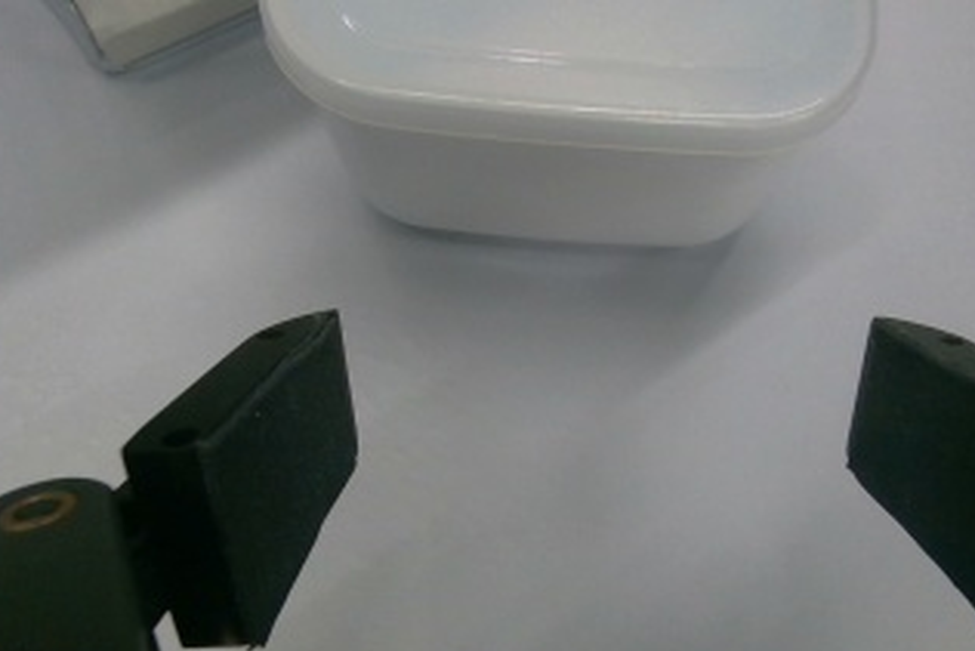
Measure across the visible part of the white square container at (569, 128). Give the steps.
Real size ≈ 10.1 cm
Edges: (331, 123), (828, 123)
Size in the image = 828 - 331 = 497 px
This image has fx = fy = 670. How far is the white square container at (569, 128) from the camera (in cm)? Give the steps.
Depth = focal length × real size / size in the image = 670 × 10.1 / 497 = 13.6 cm
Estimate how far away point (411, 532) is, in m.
0.162
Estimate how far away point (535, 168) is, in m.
0.147
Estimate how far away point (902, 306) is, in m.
0.189
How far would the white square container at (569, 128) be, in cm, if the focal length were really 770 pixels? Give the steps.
Depth = focal length × real size / size in the image = 770 × 10.1 / 497 = 15.6 cm
